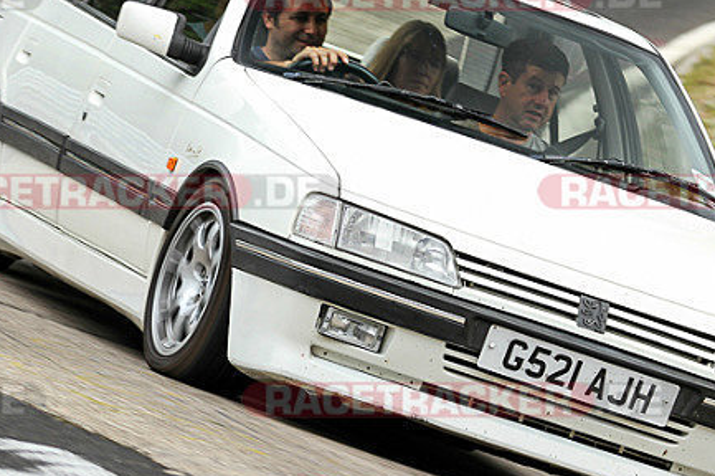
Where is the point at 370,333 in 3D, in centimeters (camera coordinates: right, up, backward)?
(4, -29, -1178)

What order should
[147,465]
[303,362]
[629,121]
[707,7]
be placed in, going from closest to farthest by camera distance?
1. [147,465]
2. [303,362]
3. [629,121]
4. [707,7]

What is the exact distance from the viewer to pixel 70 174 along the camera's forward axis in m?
14.6

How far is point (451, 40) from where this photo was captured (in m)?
14.2

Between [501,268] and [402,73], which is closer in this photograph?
[501,268]

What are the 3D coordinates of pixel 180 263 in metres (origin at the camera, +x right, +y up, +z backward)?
(-0.59, -0.09, -13.04)

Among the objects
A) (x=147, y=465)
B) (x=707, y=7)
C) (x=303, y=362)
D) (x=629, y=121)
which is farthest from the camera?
(x=707, y=7)

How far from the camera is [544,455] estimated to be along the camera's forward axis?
11795 millimetres

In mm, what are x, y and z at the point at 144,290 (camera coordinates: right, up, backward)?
(-732, -179, -13406)

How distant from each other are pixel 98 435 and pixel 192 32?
409cm

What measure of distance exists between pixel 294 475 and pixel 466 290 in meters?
1.21

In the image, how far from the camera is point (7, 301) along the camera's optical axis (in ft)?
48.6

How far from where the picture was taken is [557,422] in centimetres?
1181

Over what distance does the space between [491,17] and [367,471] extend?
11.0 feet

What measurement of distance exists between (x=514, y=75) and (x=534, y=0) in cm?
97

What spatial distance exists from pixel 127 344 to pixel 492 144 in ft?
6.58

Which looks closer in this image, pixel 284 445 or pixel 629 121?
pixel 284 445

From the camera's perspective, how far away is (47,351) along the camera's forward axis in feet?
41.6

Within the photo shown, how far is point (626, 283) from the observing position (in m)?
11.9

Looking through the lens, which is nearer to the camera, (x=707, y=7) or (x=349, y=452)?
(x=349, y=452)

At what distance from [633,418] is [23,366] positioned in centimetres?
186

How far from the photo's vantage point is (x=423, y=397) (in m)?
11.8

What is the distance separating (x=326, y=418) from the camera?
13343 millimetres
